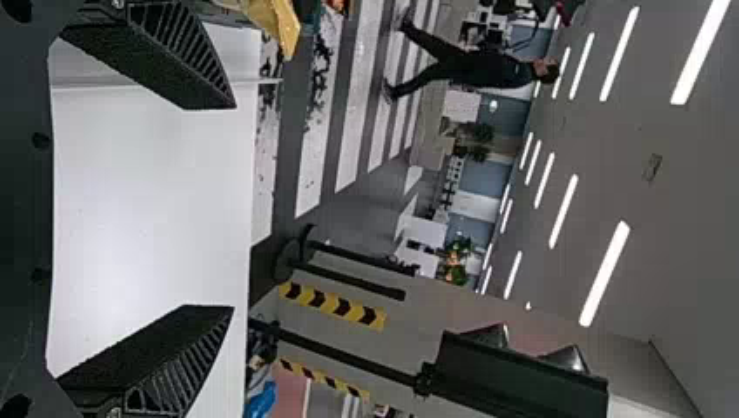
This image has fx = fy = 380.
Relative to the camera, is the spot at pixel column 274, row 46 nearer than the spot at pixel column 379, row 195? Answer yes or no.

yes

The spot at pixel column 692, row 176 and the spot at pixel column 445, row 206: which of them is farther from the lens? Tell me briefly.

The spot at pixel column 445, row 206.

How far into the scene is the spot at pixel column 403, row 392, counting from the camera? Use metres. Tell me briefly.

Estimated at 2.65m.

Measure how far the spot at pixel column 379, row 195 and the spot at pixel column 652, row 114 are from each other. Use metres. Tell me briefly.

About 3.17m.

From the camera, how far is the spot at pixel column 652, row 114? Use metres. Tell me briefly.

The camera is 3.80m from the spot at pixel column 652, row 114.

how far between the spot at pixel column 530, row 194 and the spot at pixel column 692, row 176
Use metres. Tell me briefly.

6.81m or so.

